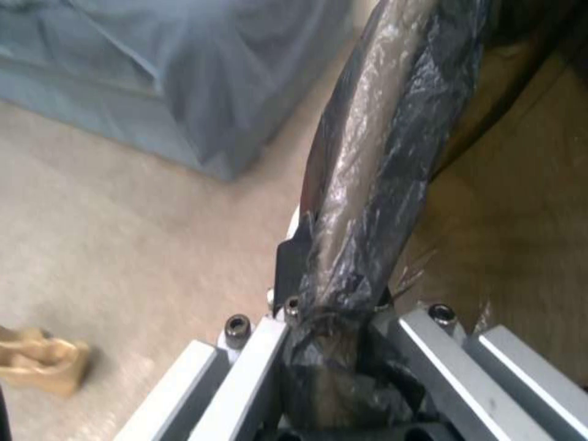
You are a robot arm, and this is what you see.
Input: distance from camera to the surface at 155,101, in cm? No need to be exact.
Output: 66 cm
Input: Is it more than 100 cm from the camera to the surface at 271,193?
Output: No
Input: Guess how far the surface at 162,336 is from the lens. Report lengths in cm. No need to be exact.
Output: 49 cm
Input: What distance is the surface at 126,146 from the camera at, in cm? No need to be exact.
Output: 88 cm
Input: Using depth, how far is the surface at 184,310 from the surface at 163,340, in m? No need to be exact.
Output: 0.05 m
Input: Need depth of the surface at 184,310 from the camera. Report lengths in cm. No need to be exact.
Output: 52 cm
